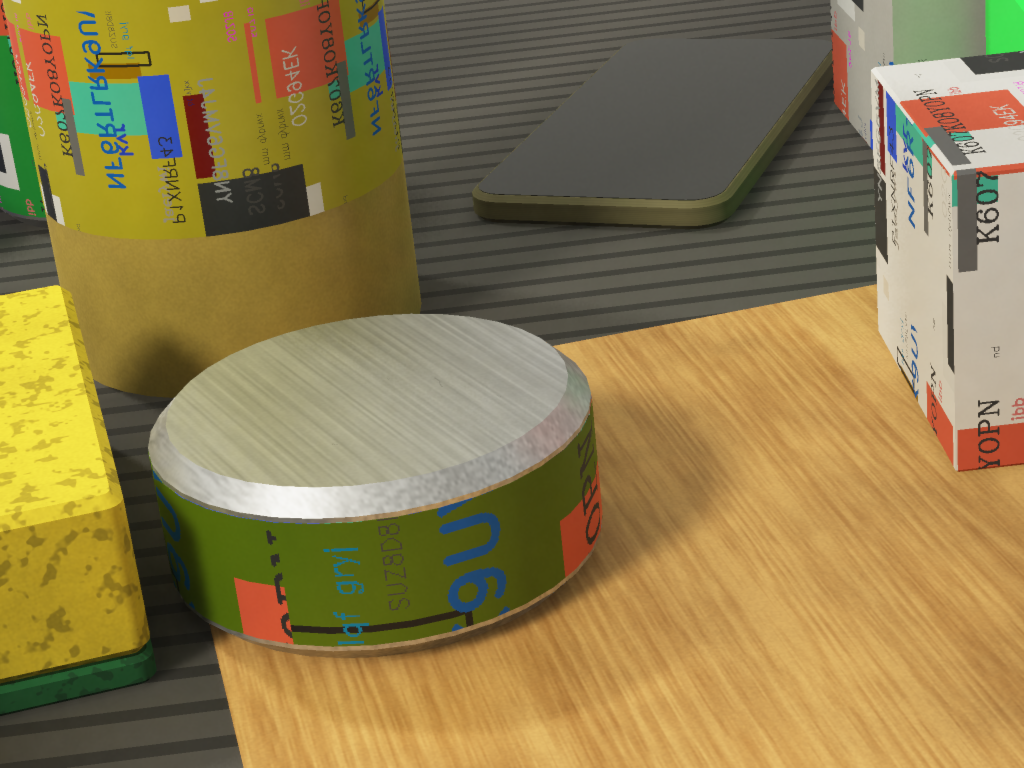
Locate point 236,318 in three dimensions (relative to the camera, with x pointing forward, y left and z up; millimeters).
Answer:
(492, 63, 15)

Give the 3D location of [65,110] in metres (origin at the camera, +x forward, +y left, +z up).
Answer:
(0.480, 0.101, 0.062)

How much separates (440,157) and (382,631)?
28.9 centimetres

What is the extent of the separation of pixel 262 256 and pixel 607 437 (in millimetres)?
92

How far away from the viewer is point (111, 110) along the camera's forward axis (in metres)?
0.474

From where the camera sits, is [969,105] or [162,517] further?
[969,105]

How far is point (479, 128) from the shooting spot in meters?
0.668

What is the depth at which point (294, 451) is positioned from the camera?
1.269 ft

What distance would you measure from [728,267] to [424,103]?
0.188m

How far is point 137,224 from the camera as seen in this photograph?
0.484 m

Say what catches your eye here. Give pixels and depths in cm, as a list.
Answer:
- can [378, 484]: 37.2 cm

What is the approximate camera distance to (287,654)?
39.0cm

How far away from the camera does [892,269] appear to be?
46.9cm

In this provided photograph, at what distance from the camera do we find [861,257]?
0.540 m

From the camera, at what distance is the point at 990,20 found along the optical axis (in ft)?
1.819

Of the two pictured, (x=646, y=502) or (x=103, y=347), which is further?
(x=103, y=347)

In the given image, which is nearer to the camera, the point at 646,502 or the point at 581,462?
the point at 581,462

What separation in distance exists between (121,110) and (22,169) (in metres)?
0.149
